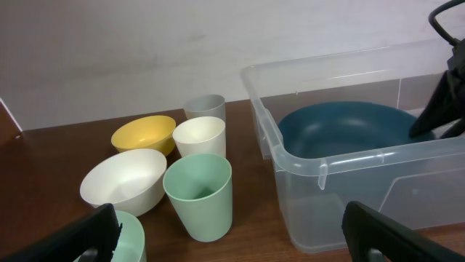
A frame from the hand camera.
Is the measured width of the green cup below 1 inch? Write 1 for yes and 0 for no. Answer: 0
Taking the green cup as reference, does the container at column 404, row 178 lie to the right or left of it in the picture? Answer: Right
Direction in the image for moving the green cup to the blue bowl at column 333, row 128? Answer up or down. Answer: Up
